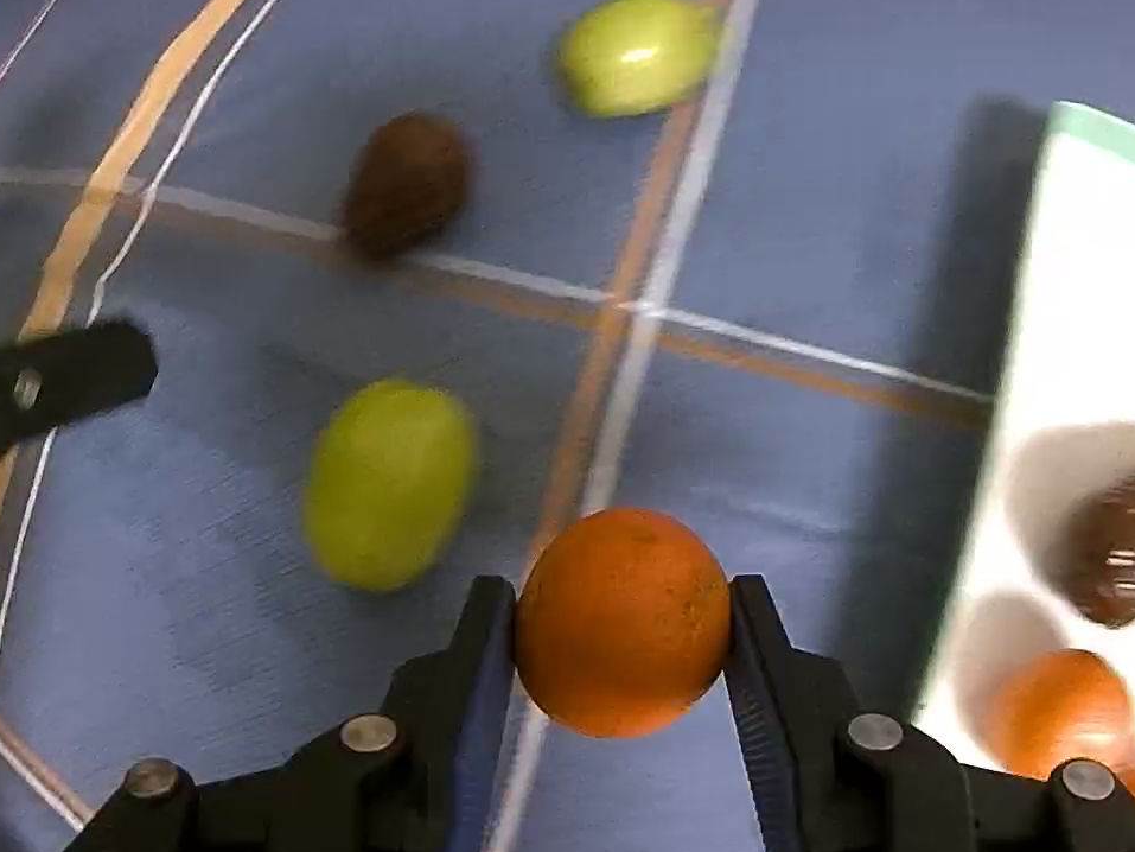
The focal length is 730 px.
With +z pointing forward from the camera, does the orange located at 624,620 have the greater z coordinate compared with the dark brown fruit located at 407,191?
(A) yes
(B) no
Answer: B
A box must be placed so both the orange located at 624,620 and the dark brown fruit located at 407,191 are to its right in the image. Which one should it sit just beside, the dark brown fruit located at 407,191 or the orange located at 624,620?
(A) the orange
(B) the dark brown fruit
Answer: B
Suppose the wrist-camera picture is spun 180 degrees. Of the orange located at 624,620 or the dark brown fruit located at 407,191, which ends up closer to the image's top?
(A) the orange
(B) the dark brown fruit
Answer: A
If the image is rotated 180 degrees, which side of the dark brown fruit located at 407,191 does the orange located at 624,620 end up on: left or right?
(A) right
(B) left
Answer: B
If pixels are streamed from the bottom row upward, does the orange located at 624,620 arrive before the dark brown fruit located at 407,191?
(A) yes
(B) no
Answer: A
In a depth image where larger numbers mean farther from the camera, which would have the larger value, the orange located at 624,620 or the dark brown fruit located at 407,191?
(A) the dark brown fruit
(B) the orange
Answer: A
